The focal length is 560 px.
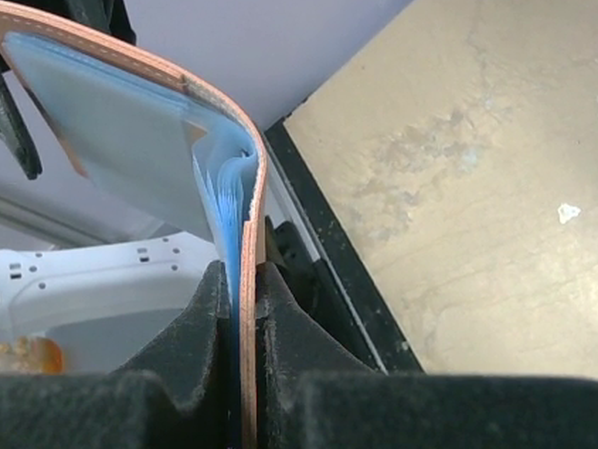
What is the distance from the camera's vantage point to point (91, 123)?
149mm

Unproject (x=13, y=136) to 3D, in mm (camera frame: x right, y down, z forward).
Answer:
(-88, -27, 164)

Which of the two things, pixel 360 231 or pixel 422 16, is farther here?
pixel 422 16

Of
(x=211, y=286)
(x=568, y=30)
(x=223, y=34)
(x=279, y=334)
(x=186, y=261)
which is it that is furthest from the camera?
(x=223, y=34)

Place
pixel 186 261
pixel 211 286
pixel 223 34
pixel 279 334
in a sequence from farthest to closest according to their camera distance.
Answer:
pixel 223 34
pixel 186 261
pixel 211 286
pixel 279 334

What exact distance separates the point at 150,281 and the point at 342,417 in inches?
17.95

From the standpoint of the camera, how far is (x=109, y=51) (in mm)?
123

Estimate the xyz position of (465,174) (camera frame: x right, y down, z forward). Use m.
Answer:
(0.163, -0.049, 0.564)

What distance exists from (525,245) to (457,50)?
0.797 feet

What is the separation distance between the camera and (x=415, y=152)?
2.000 ft

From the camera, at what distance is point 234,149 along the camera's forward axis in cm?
13.0

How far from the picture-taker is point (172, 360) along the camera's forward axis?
0.266 feet

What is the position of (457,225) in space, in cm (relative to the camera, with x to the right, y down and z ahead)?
(15.1, 0.1, 55.1)

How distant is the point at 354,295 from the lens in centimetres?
59.3

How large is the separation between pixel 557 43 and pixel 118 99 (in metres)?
0.53

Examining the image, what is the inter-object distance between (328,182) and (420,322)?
0.691 feet

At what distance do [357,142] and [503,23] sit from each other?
0.647 ft

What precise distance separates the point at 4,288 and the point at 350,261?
1.134ft

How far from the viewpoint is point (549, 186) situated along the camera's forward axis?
51.1cm

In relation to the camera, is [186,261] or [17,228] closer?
[186,261]

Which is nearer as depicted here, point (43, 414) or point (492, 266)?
point (43, 414)

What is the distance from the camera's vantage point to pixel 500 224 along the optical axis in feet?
1.72

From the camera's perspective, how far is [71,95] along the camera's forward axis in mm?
140
